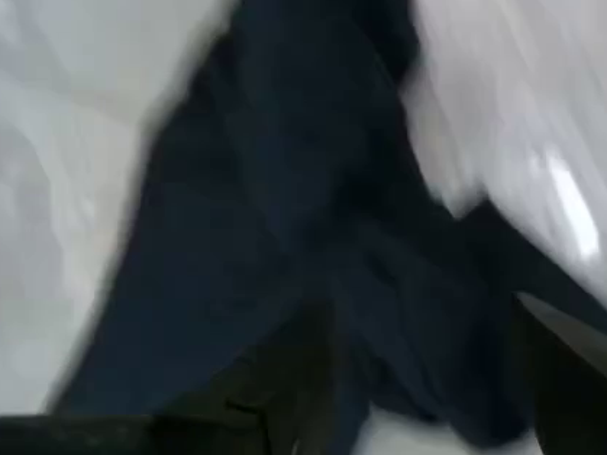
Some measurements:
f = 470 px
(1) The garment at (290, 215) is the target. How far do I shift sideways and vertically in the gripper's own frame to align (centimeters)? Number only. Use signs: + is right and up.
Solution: -5.5, -2.1
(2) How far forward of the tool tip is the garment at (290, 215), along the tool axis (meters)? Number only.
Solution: 0.142
